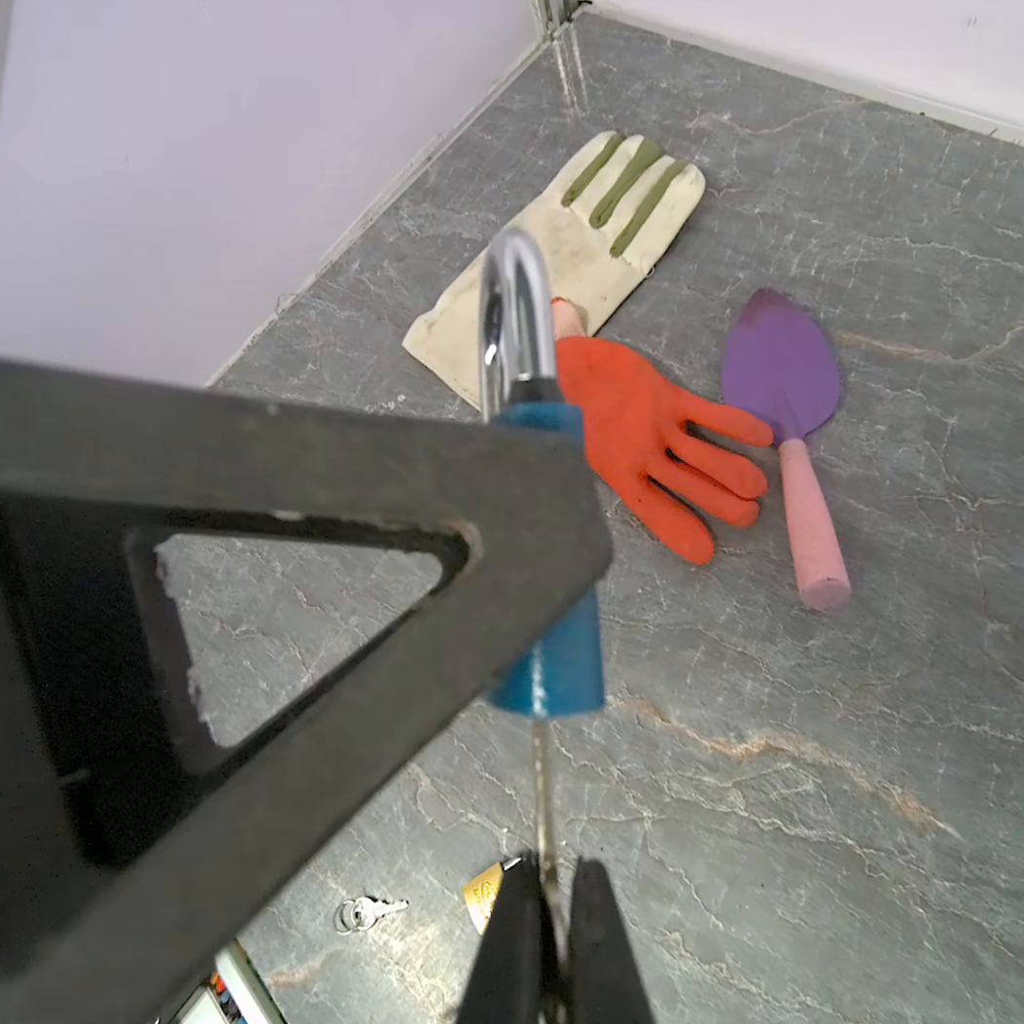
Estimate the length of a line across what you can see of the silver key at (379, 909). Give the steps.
True size ≈ 4.3 cm
Edges: (335, 919), (408, 903)
Size in the image = √((408 − 335)² + (919 − 903)²) = 75 px
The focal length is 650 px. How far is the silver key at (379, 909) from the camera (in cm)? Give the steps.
Distance from the camera = focal length × true size / size in the image = 650 × 4.3 / 75 = 37.3 cm
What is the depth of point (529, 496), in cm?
6.9
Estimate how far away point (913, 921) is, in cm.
30.7
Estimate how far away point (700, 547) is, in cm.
38.8
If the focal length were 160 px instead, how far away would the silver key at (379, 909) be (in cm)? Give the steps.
Distance from the camera = focal length × true size / size in the image = 160 × 4.3 / 75 = 9.2 cm
